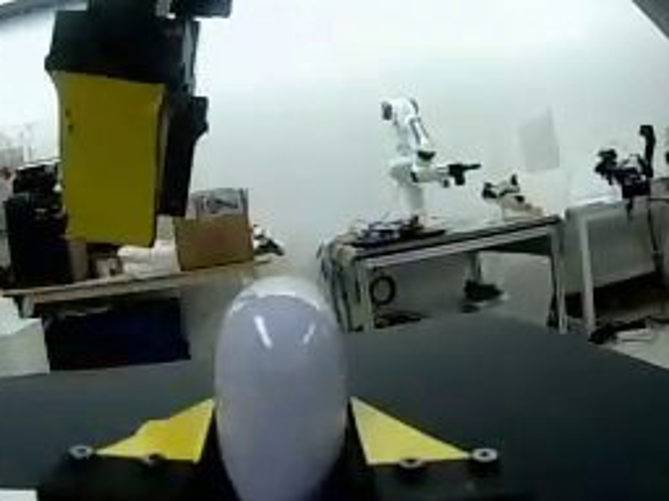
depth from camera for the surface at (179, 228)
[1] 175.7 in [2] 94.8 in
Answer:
[2] 94.8 in
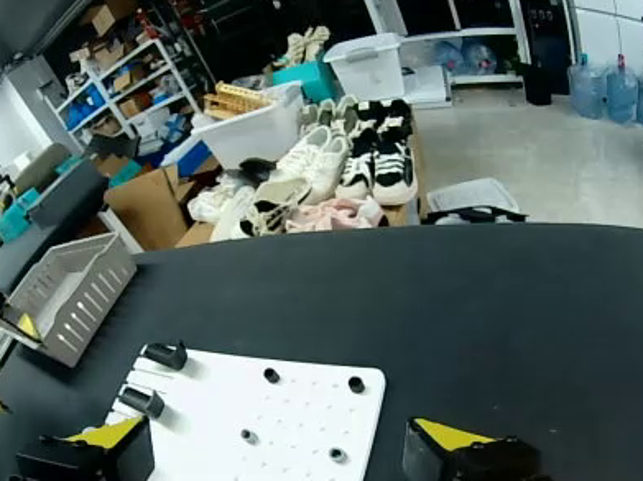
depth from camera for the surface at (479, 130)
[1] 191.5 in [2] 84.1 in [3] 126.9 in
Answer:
[2] 84.1 in
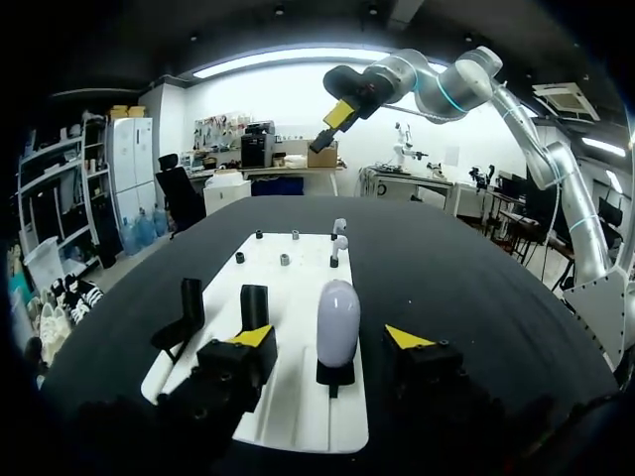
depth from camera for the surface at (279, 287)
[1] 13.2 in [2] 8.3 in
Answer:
[2] 8.3 in
